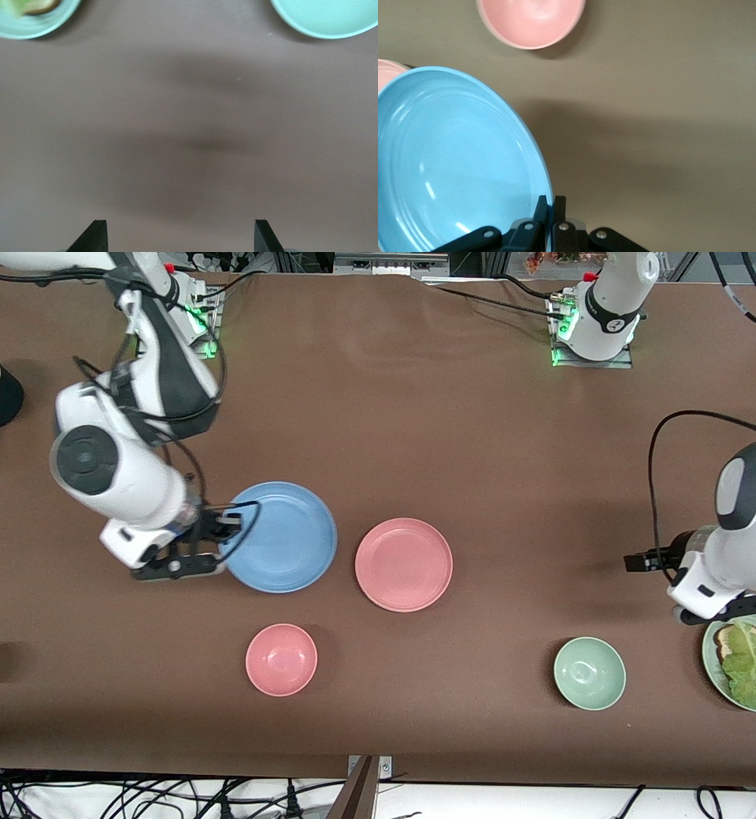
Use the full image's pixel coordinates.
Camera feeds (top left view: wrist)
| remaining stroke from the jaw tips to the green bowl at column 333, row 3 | 10.6 centimetres |
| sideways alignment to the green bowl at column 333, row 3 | 15.0 centimetres right |
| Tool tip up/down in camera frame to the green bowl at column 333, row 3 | Up |
